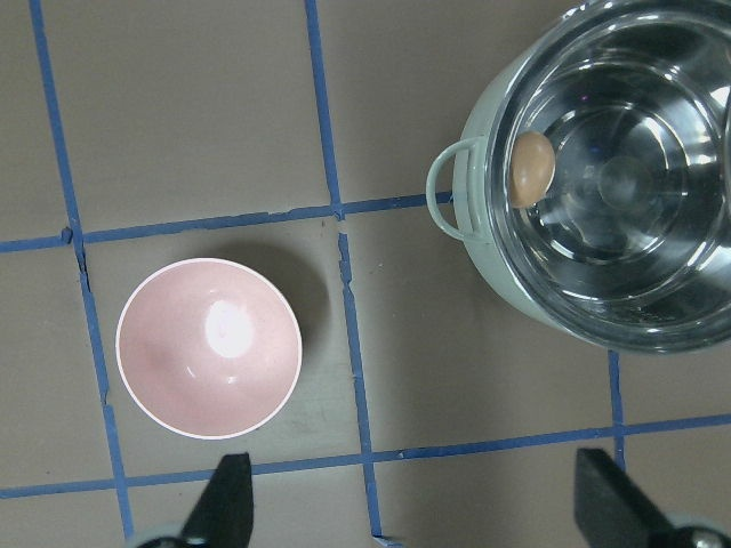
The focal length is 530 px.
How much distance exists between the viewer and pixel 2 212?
47.8cm

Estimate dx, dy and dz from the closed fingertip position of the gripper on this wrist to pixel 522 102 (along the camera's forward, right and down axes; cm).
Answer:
(18.0, 8.6, -16.9)

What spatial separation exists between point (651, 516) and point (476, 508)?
0.44 metres

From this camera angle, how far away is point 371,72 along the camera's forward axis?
465 millimetres

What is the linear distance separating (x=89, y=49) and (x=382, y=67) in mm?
256

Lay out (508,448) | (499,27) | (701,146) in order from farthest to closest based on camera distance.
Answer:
1. (508,448)
2. (499,27)
3. (701,146)

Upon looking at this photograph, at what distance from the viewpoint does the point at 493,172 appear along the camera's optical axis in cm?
34.3

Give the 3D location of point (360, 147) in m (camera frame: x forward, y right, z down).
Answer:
(0.471, -0.007, -0.114)

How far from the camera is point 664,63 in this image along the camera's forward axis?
387mm

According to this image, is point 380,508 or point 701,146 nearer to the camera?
point 701,146

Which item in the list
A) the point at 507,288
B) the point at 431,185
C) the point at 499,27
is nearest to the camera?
the point at 431,185

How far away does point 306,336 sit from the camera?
1.612 ft

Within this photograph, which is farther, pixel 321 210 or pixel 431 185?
pixel 321 210

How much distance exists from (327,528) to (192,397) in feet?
0.61

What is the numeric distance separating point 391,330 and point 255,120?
0.23 meters

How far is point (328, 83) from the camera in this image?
466mm

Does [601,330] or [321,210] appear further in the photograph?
[321,210]

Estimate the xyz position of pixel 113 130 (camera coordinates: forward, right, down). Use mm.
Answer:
(470, -226, -129)

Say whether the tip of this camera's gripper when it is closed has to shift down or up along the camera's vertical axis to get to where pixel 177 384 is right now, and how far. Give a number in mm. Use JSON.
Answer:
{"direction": "down", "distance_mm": 38}

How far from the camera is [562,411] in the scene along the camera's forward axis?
498mm

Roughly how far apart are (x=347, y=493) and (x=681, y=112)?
440 millimetres

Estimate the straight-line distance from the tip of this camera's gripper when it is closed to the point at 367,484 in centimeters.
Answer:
37.5

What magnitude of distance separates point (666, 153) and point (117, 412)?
1.763 feet

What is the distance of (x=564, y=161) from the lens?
43.6 cm

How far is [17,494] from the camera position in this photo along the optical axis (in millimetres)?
510

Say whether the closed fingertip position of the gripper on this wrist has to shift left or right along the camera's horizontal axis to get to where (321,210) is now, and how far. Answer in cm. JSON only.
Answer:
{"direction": "left", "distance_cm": 5.5}

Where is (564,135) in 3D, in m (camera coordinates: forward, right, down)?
(0.431, 0.160, -0.115)
